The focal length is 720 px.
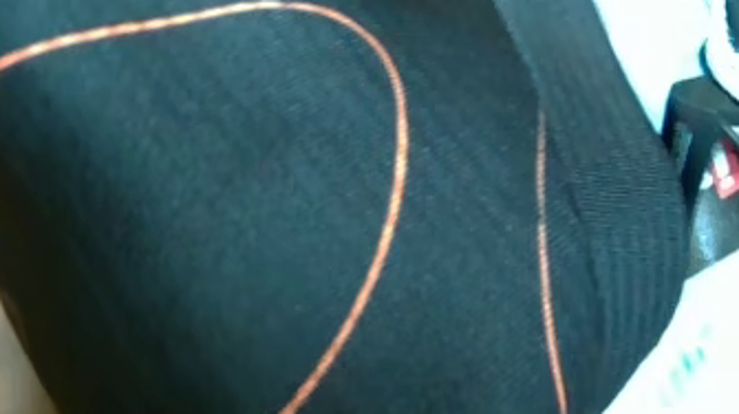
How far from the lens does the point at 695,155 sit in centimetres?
15.9

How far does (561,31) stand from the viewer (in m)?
0.159

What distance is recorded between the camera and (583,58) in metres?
0.157

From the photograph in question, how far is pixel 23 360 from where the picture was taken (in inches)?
4.91

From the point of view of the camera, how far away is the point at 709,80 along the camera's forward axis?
0.558 ft

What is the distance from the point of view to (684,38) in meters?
0.174

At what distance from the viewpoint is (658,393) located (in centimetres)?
14.2

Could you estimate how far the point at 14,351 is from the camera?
0.125 m

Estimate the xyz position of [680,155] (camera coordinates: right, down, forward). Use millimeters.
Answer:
(70, -12, 158)

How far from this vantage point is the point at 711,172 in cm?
15.9
